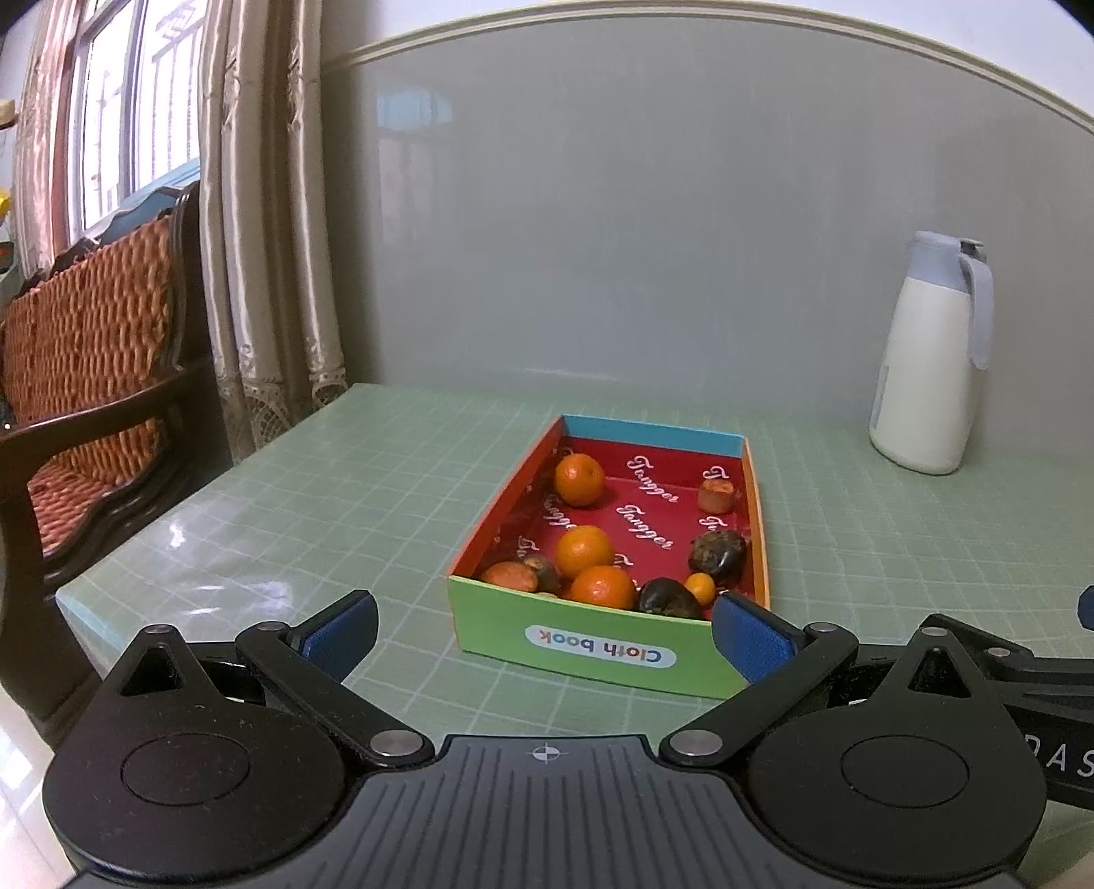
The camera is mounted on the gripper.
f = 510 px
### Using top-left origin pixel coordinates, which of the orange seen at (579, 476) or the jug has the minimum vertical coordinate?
the jug

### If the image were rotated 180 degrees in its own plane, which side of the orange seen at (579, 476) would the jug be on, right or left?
left

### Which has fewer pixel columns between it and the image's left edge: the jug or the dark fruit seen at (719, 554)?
the dark fruit

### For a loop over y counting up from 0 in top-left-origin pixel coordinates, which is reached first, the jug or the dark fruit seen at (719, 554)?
the jug

